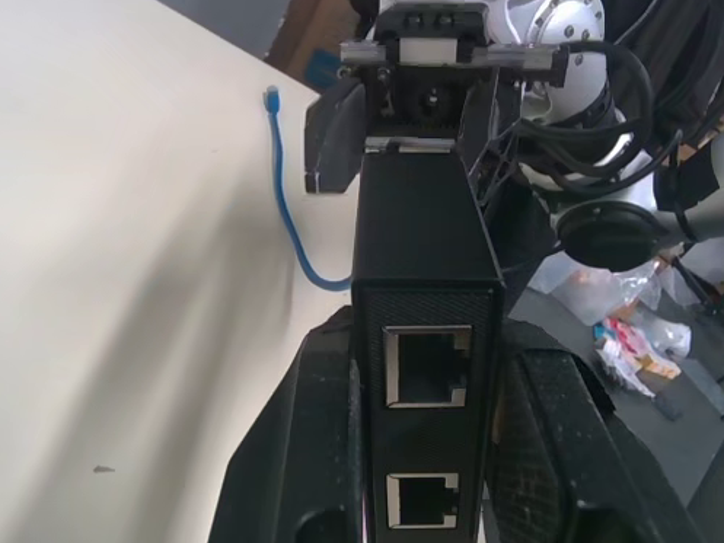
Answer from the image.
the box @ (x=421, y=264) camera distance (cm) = 8
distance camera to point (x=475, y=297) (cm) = 7
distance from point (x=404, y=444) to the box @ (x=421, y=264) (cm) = 3
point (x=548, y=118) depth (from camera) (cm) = 32
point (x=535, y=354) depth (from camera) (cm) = 7
